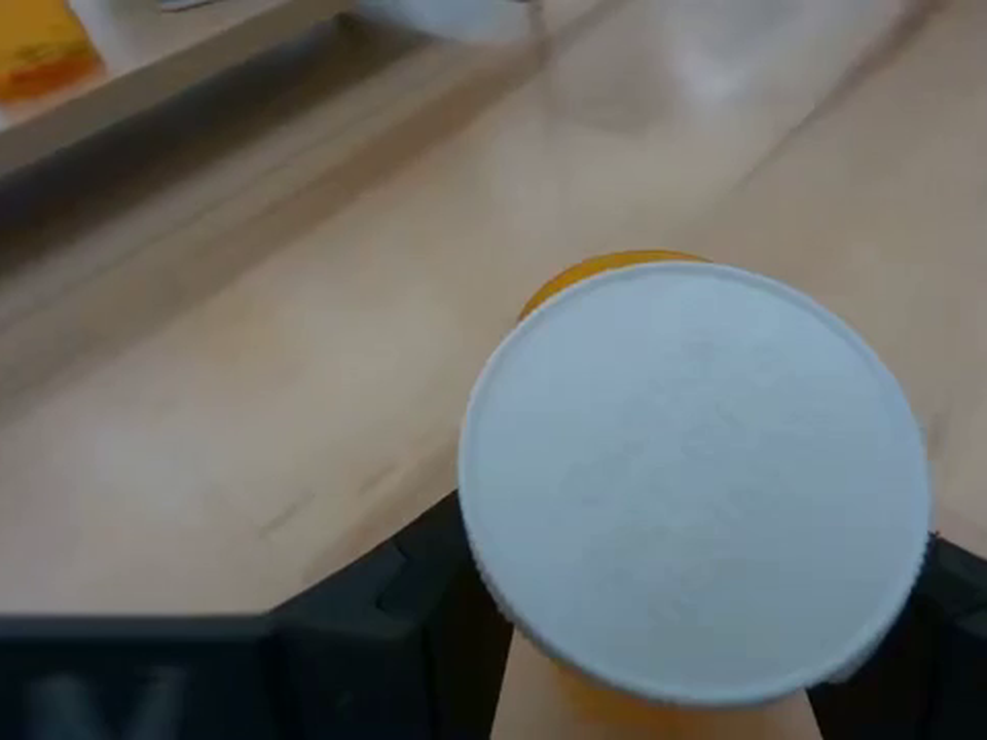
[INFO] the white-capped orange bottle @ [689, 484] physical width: 43mm
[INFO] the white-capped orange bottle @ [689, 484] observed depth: 59mm
